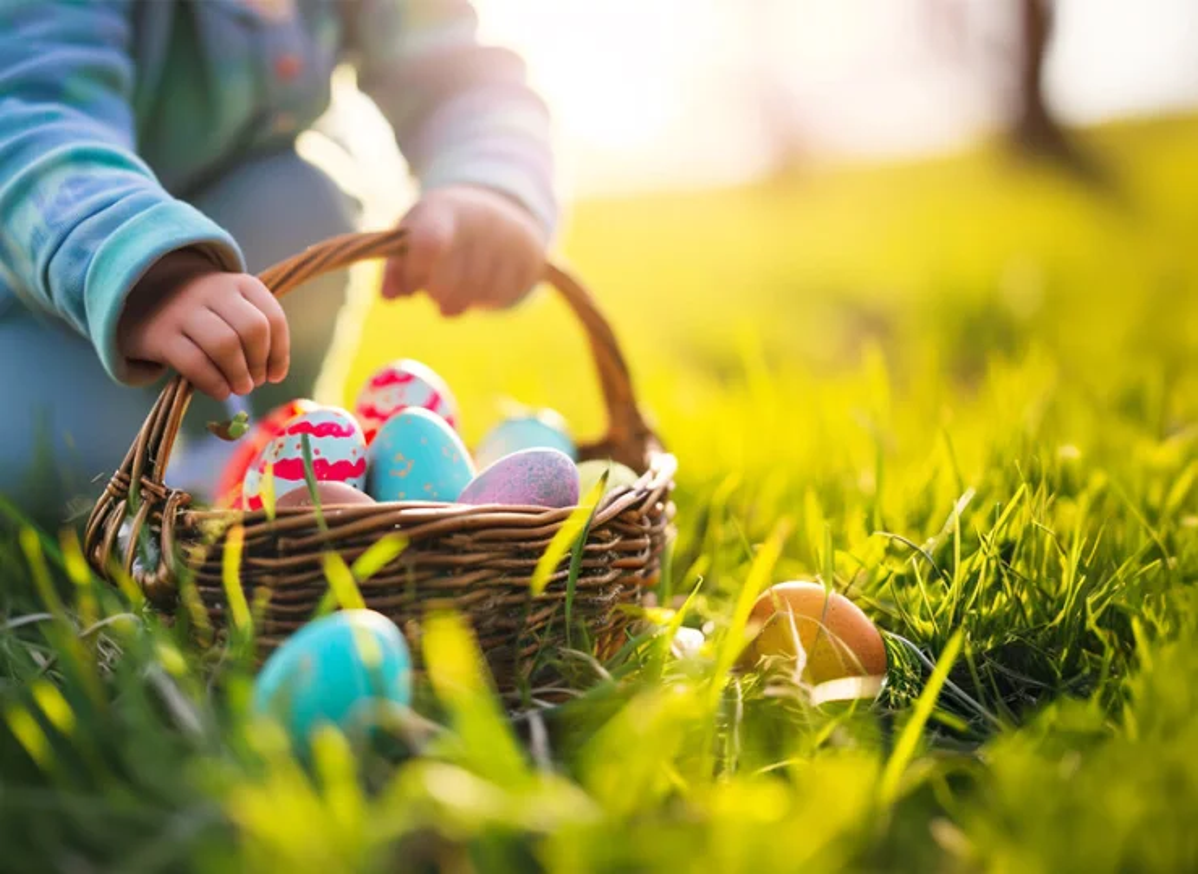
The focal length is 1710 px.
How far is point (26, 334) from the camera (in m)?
0.86
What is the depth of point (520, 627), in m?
0.66
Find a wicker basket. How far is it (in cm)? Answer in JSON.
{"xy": [434, 533], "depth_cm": 63.7}
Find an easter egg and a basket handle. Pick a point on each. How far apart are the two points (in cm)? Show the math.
Easter egg: at (335, 674), depth ≈ 57.2 cm
Basket handle: at (284, 282), depth ≈ 71.5 cm
Offset in the image plane ≈ 15.1 cm
Depth offset = 71.5 - 57.2 = 14.3 cm
Straight-line distance = √(offset in the image plane² + depth offset²) = √(15.1² + 14.3²) = 20.8 cm
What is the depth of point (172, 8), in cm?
87.8
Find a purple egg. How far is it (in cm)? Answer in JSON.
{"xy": [526, 481], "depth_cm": 70.9}
